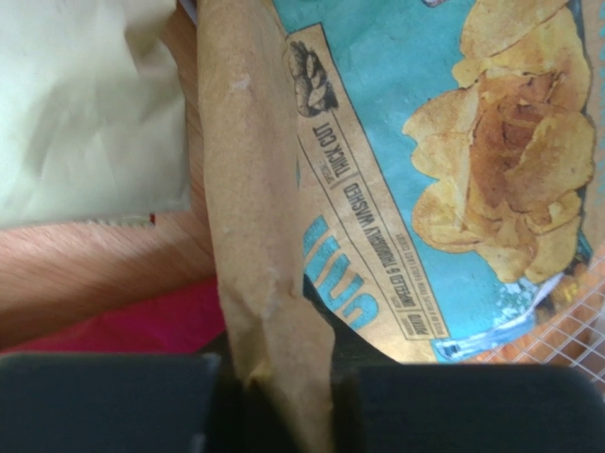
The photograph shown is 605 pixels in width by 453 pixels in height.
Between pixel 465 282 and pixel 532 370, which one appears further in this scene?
pixel 465 282

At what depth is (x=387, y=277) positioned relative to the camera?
19.8 centimetres

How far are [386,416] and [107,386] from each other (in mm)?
22

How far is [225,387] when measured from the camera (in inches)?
1.64

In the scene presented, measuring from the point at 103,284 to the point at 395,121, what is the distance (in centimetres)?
13.9

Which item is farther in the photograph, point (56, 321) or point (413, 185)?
point (413, 185)

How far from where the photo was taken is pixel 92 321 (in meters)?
0.14

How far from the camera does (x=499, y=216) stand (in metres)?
0.20

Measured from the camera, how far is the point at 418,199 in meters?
0.19

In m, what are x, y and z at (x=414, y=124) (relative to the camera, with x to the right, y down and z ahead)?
(0.048, -0.044, 0.178)

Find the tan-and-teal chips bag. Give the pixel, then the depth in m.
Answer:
[414, 141], 0.181 m

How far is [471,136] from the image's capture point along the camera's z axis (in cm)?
18.7

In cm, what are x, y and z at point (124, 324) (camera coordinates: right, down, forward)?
(-6.5, 3.6, 14.7)

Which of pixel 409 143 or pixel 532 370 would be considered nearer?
pixel 532 370

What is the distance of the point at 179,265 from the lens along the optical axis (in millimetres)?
175

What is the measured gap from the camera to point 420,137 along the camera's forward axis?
181mm
